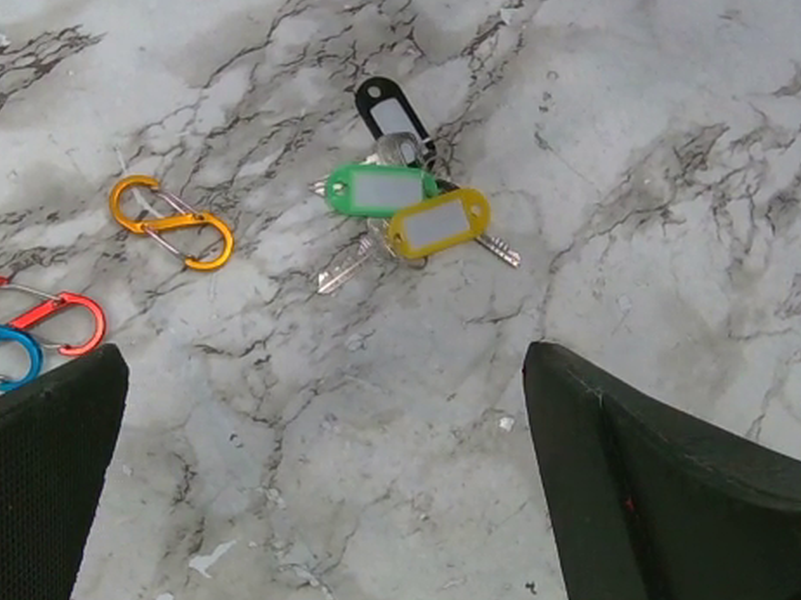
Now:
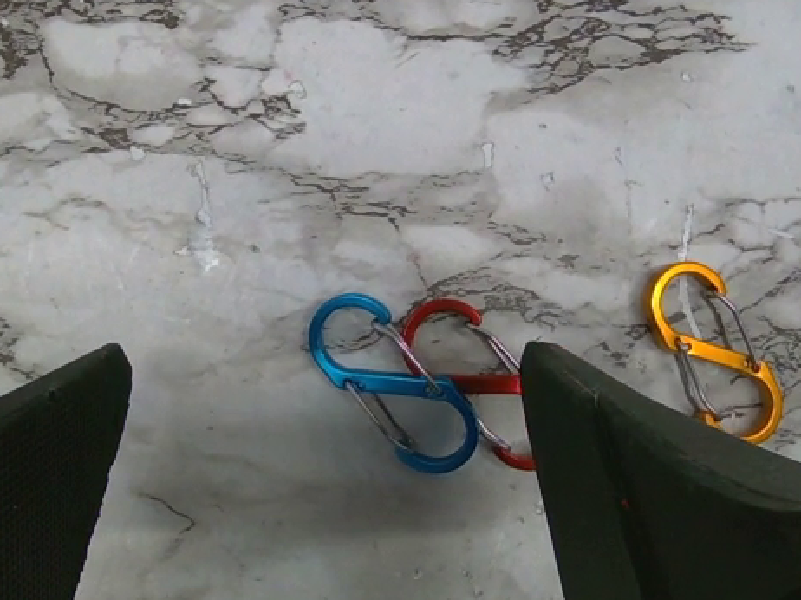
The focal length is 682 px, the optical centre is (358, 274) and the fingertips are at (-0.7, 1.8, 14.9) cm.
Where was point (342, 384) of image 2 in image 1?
out of view
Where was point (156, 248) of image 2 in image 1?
out of view
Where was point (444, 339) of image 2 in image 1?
out of view
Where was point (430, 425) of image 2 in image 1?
[12, 360]
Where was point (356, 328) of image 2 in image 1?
out of view
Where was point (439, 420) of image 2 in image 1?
[15, 354]
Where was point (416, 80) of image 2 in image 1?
out of view
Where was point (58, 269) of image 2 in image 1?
out of view
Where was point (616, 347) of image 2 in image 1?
[113, 251]
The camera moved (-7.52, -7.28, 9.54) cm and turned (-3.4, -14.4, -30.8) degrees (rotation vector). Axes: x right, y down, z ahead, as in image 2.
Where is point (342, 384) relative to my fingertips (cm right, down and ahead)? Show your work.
Match in image 1: out of view, so can't triangulate
Depth by eye ~ 17.0 cm
Right of the camera = (x - centre x) * depth / focal length = (342 - 358) * 17.0 / 682 = -0.4 cm
Down from the camera = (y - centre y) * depth / focal length = (384 - 274) * 17.0 / 682 = 2.7 cm
Offset = (right, down, depth) - fingertips = (-0.4, 2.7, 17.0) - (-0.7, 1.8, 14.9) = (0.3, 0.9, 2.1) cm
Between the fingers? no
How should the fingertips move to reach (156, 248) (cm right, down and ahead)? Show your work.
Match in image 1: out of view, so can't triangulate
Depth by eye ~ 17.1 cm
Right of the camera = (x - centre x) * depth / focal length = (156 - 358) * 17.1 / 682 = -5.1 cm
Down from the camera = (y - centre y) * depth / focal length = (248 - 274) * 17.1 / 682 = -0.7 cm
Offset = (right, down, depth) - fingertips = (-5.1, -0.7, 17.1) - (-0.7, 1.8, 14.9) = (-4.4, -2.5, 2.2) cm
Between the fingers? no
